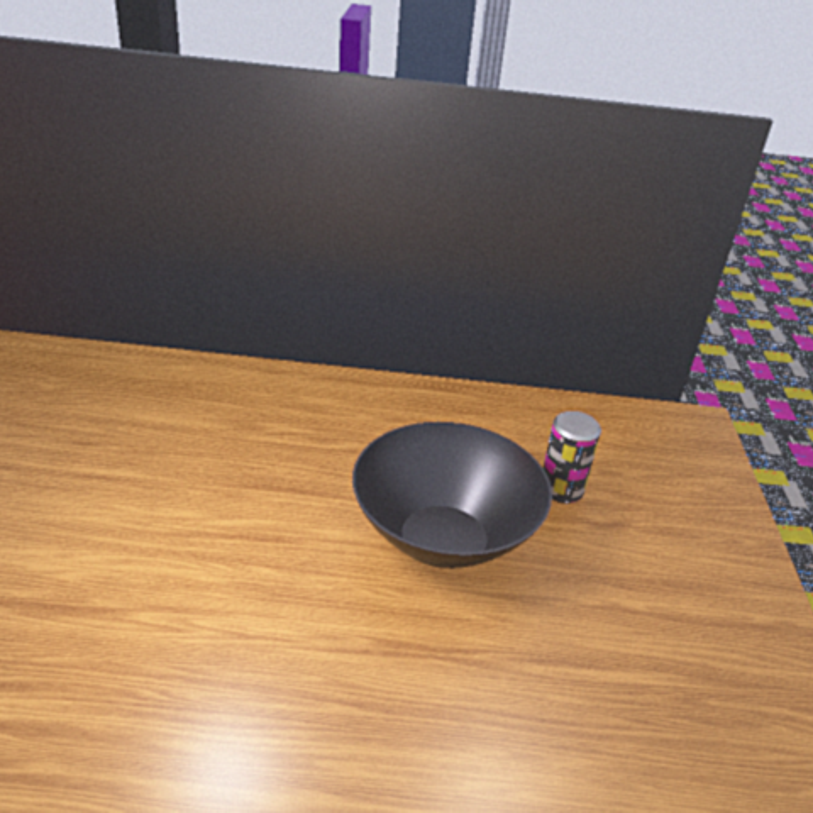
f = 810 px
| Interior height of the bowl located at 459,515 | 95 millimetres |
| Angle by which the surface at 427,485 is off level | 49 deg |
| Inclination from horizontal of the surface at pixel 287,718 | 0 deg |
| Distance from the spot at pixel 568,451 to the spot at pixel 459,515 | 173 millimetres |
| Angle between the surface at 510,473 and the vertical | 33 deg |
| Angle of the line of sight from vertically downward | 55 deg |
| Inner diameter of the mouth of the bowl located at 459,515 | 248 millimetres |
